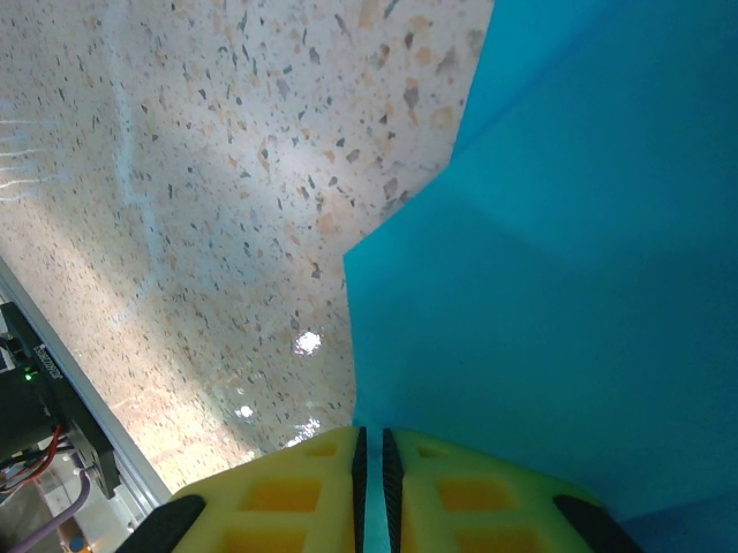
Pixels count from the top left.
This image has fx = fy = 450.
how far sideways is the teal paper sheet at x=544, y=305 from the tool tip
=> 22 mm to the right
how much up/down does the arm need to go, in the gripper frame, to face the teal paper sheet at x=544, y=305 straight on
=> 43 mm up
